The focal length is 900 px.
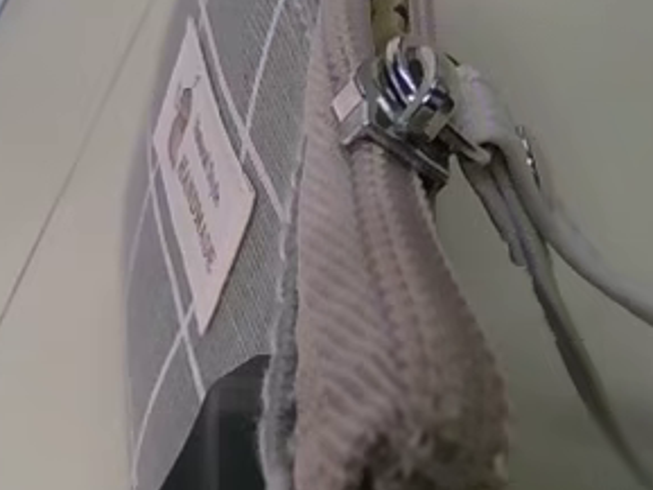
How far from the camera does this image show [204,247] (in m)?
0.135

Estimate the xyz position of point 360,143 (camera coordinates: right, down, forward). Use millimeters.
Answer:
(3, -8, 75)

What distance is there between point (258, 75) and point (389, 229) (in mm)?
67

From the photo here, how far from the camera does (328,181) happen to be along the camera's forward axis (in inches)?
2.86

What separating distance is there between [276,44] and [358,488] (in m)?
0.082

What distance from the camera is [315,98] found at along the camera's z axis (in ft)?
0.268

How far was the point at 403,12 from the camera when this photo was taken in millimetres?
98

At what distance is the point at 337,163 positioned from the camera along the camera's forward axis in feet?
0.243

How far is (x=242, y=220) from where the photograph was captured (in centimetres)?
12.5

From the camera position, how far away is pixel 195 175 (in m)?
0.144

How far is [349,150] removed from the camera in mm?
75

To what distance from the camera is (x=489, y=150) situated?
80mm

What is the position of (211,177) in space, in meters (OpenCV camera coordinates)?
(-0.018, -0.010, 0.138)

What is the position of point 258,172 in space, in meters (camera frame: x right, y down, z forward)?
(-0.010, -0.010, 0.123)
